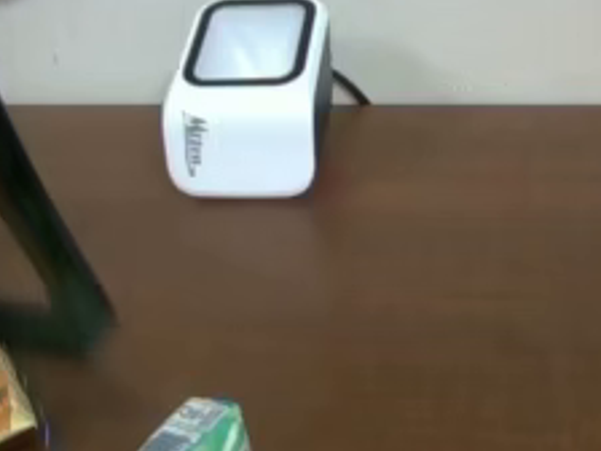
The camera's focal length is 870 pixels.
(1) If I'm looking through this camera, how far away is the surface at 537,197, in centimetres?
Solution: Around 50cm
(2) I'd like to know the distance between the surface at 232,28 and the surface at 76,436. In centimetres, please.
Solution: Around 29cm
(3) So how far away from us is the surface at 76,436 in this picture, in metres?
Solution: Around 0.37m
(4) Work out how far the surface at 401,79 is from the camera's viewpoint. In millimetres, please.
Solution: Around 627mm
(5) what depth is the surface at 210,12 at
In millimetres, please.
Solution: Around 570mm
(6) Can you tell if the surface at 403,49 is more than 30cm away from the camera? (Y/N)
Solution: Y
